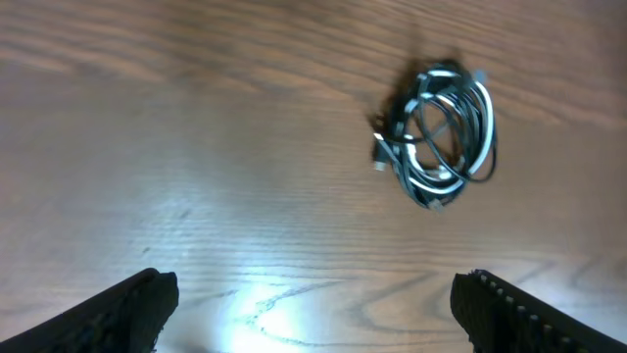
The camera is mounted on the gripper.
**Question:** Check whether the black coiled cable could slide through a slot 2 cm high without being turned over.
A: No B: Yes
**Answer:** A

